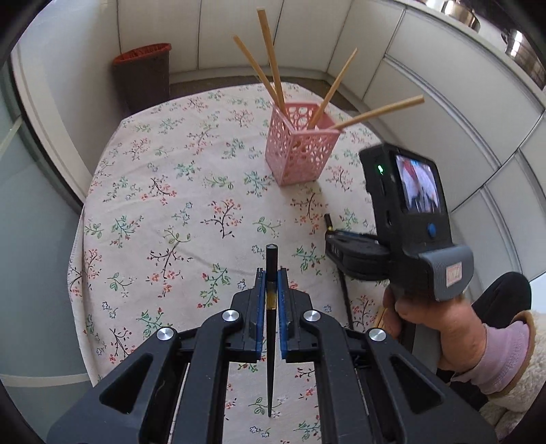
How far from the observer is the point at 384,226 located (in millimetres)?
132

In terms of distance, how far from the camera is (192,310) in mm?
202

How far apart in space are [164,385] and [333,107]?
55.5 cm

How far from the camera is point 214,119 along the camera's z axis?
351 millimetres

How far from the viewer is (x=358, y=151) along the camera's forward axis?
38.6cm

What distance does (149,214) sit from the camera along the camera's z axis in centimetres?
24.4

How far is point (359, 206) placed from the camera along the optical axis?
1.026 ft

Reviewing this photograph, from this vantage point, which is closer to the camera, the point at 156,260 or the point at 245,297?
the point at 245,297

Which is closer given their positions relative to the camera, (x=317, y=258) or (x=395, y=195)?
(x=395, y=195)

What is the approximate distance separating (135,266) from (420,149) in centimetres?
102.2

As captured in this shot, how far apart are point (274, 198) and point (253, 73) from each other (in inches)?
43.29

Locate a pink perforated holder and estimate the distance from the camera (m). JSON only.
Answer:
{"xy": [300, 150], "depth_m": 0.246}

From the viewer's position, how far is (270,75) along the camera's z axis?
104.6 centimetres

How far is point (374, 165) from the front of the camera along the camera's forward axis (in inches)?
5.44

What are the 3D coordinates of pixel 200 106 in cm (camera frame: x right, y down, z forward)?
(-14.8, -23.8, 36.2)

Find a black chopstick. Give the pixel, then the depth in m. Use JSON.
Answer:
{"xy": [272, 259], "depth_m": 0.119}

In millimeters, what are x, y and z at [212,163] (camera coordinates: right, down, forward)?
(-92, -91, 303)

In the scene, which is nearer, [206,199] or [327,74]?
[206,199]

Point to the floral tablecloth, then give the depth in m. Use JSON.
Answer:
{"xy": [170, 204], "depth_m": 0.257}

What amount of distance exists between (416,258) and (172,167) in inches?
12.63
